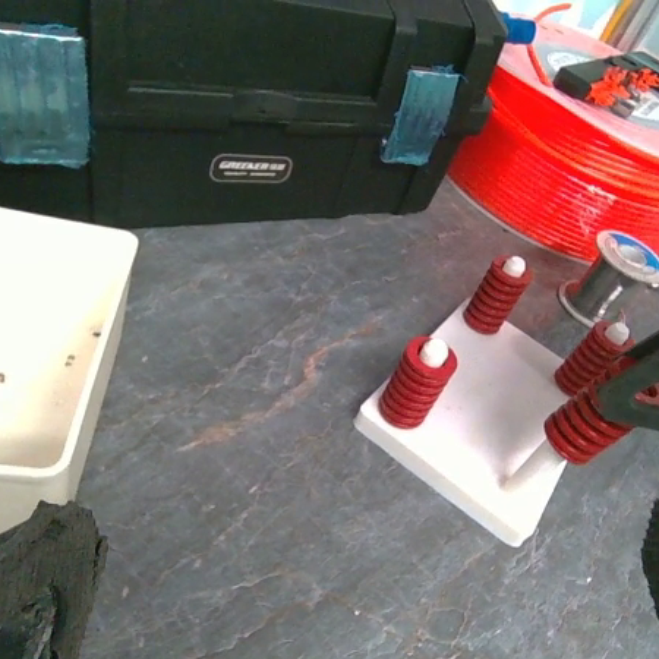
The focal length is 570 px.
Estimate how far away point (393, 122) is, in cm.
42.2
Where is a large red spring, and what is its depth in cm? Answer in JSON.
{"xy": [608, 340], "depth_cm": 37.5}
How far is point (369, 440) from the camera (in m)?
0.344
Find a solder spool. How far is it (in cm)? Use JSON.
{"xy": [624, 267], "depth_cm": 46.4}
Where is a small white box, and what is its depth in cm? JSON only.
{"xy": [12, 296], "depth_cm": 31.1}
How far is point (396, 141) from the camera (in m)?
0.435
